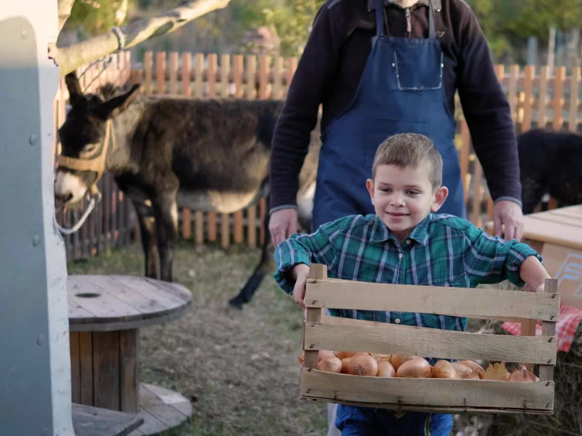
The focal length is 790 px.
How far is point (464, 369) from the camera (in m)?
2.22
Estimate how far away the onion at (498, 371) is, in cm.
215.4
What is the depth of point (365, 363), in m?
2.11
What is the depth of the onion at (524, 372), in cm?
211.3
